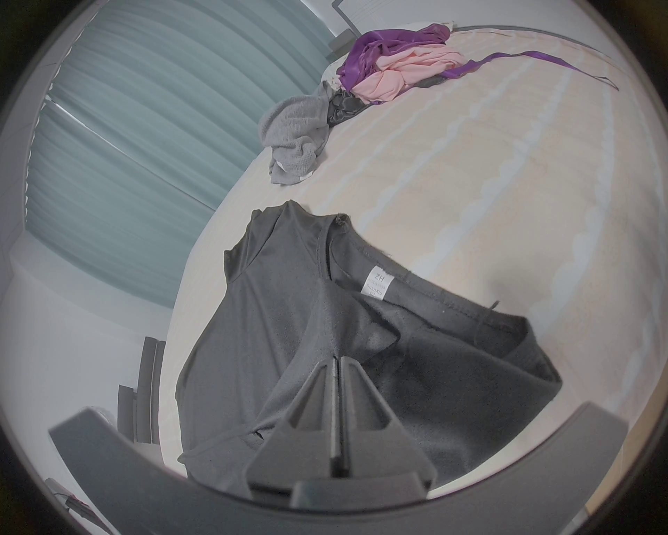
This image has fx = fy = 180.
the point at <341, 169> depth value	24.0 centimetres
the point at <203, 270> camera range	55.0 centimetres
the point at <431, 264> depth	11.6 centimetres
distance camera to the point at <317, 138>	32.0 centimetres
